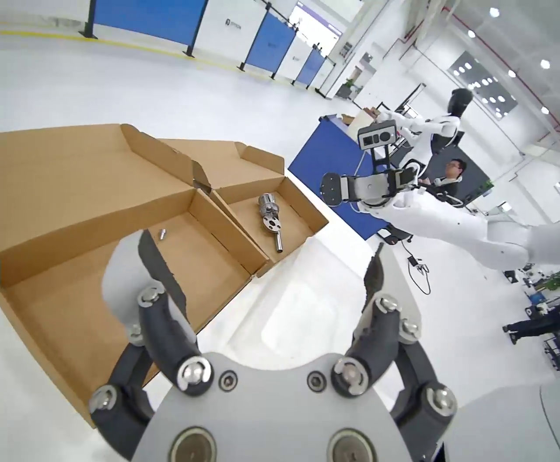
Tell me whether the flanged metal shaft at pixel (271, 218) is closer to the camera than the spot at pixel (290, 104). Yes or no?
Yes
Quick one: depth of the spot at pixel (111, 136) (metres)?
Approx. 0.43 m
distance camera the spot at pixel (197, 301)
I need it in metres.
Approx. 0.36 m
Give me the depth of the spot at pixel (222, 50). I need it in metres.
Approx. 3.21 m
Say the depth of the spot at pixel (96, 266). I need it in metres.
Approx. 0.31 m
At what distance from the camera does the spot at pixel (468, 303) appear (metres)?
Approx. 2.96 m
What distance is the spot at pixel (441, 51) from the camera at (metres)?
Approx. 5.90 m
